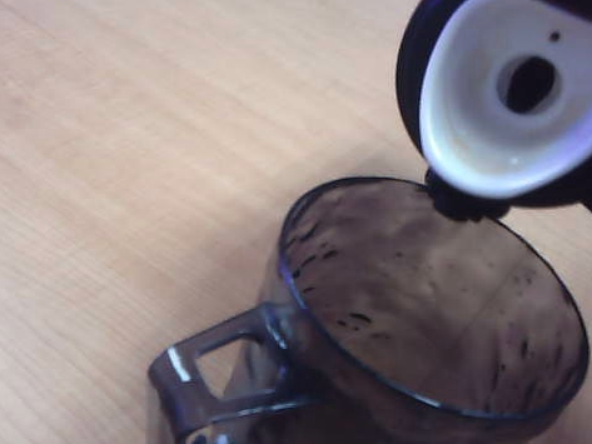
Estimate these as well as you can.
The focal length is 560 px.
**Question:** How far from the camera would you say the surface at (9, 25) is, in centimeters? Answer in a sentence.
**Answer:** In this image, the depth of the surface at (9, 25) is roughly 35.5 cm.

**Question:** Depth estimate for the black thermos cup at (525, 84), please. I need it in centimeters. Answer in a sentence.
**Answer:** The estimated depth of the black thermos cup at (525, 84) from the camera is 13.1 cm.

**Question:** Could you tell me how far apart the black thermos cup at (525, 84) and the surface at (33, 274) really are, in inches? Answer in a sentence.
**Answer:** The direct distance between the black thermos cup at (525, 84) and the surface at (33, 274) works out to 7.3 in.

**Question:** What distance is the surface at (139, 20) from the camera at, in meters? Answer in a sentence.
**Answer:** The z-distance from the camera to the surface at (139, 20) is 0.414 m.

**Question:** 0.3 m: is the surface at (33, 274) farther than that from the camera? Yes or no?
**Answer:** no

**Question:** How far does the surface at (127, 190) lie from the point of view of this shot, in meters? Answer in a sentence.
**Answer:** The surface at (127, 190) lies at roughly 0.272 m from the camera.

